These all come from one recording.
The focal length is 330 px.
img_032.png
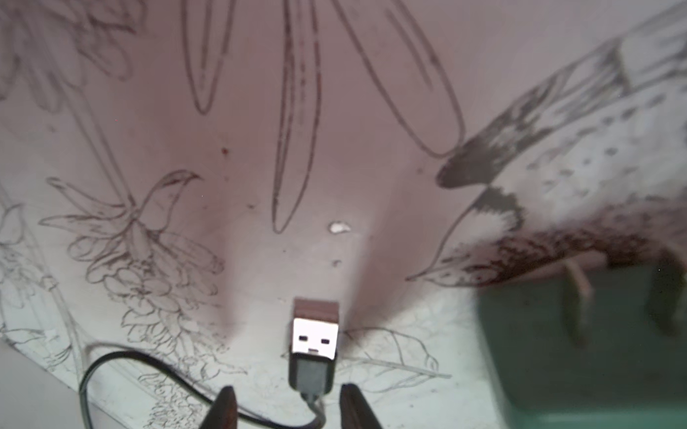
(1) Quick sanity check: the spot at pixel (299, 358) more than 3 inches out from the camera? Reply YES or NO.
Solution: YES
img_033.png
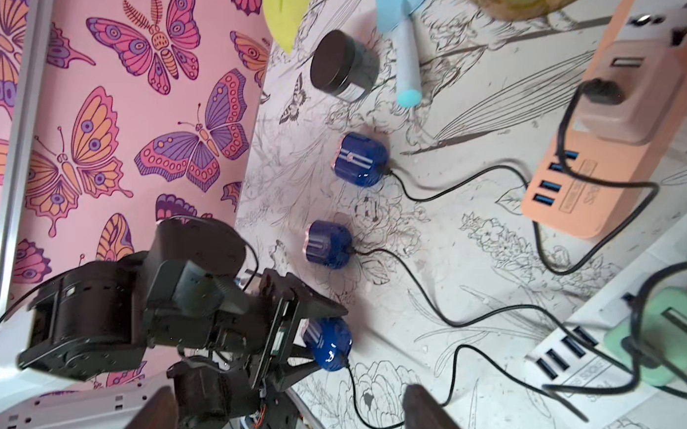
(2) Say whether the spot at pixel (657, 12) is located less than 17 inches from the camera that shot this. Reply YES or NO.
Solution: YES
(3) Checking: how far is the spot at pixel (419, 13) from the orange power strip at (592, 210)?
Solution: roughly 11.0 inches
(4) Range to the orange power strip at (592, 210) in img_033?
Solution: roughly 9.5 inches
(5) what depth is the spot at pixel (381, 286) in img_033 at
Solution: roughly 15.4 inches
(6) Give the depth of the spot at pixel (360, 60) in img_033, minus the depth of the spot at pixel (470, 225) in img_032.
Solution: 13.6 inches
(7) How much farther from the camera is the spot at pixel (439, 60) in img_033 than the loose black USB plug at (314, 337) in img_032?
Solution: 11.1 inches
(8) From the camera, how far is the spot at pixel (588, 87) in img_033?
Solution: roughly 7.5 inches
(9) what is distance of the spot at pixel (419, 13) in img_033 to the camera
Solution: roughly 16.0 inches
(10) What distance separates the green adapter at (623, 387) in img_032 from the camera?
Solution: roughly 2.5 inches
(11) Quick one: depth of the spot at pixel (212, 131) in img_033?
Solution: roughly 28.2 inches
